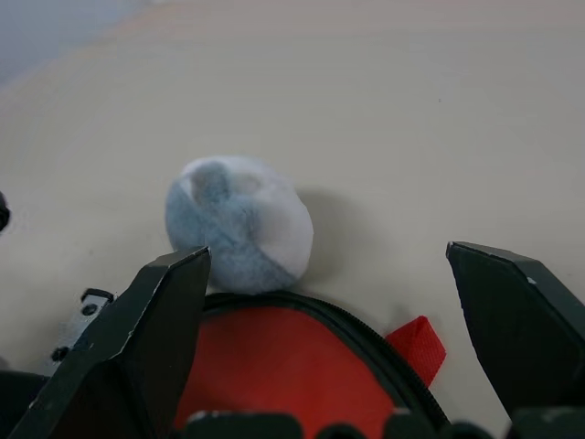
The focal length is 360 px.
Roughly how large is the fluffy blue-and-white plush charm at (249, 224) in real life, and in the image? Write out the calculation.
Physical span ~ 7.0 cm
Endpoints: (166, 224), (312, 224)
Span in the image = 312 - 166 = 146 px
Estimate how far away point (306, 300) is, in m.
0.175
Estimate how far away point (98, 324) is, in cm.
6.3
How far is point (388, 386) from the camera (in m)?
0.142
